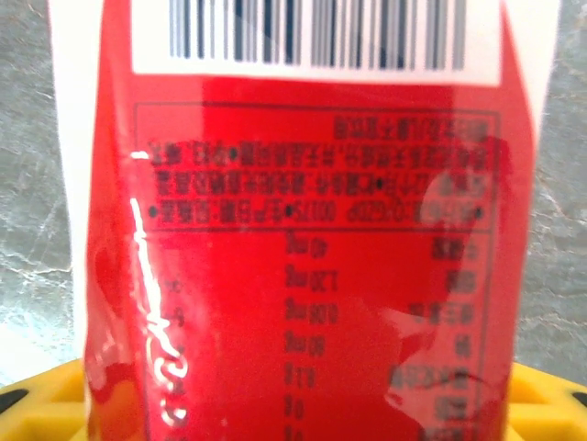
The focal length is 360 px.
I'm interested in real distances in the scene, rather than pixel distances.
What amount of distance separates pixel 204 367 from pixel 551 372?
8.96 inches

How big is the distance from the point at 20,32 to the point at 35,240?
0.112m

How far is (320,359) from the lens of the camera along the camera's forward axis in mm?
49

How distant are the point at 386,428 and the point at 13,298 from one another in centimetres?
20.4

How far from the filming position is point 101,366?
51 millimetres

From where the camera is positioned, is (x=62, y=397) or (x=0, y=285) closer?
(x=62, y=397)

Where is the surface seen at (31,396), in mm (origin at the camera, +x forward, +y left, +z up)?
(62, 46, -31)

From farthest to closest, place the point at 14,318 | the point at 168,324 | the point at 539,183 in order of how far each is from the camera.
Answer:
the point at 539,183
the point at 14,318
the point at 168,324

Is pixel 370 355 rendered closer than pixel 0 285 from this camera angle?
Yes

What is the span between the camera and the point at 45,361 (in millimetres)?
179

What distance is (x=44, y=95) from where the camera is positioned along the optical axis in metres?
0.190

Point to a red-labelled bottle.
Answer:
[303,239]

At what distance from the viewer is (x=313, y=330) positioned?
4.9cm

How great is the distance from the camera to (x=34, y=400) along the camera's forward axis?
6.1 centimetres

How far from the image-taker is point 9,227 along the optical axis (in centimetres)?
18.3

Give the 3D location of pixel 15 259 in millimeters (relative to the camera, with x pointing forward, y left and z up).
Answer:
(182, 144, -21)

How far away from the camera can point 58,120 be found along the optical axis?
0.621ft
